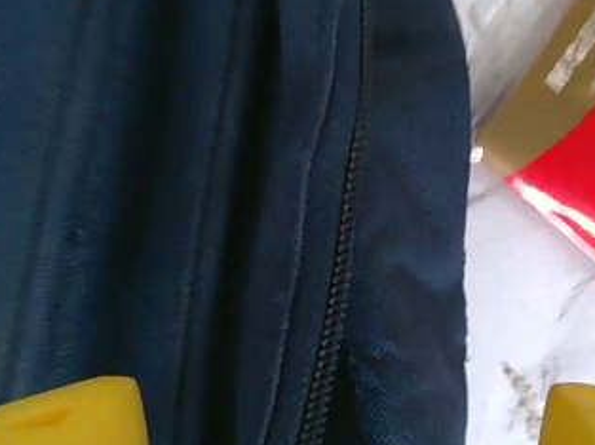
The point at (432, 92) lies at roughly 15.3 centimetres from the camera.
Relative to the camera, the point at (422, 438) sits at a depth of 13.7 centimetres.
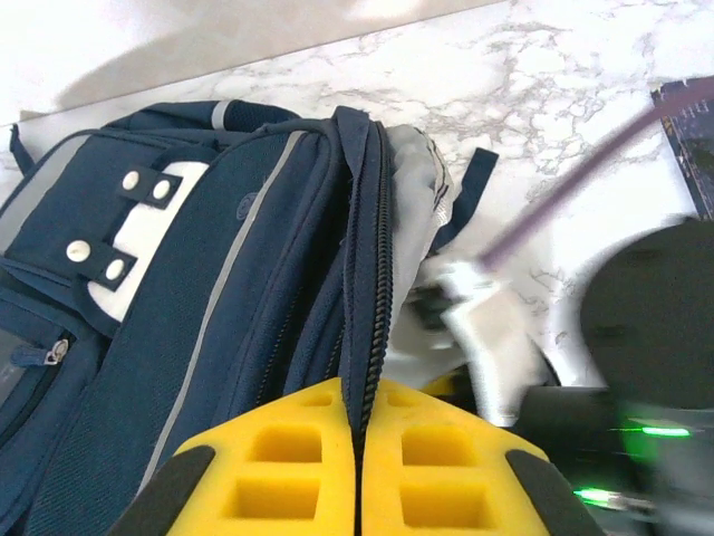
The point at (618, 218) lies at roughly 41.5 centimetres from the camera.
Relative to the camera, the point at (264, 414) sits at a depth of 7.4 centimetres.
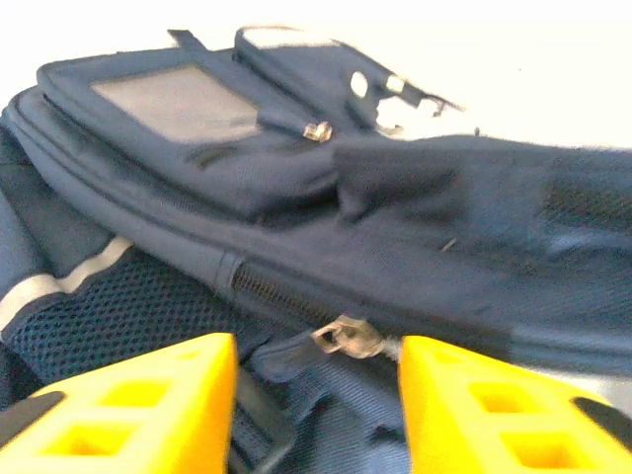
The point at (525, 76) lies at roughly 76.6 centimetres from the camera.
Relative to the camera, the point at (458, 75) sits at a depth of 63.0 centimetres.
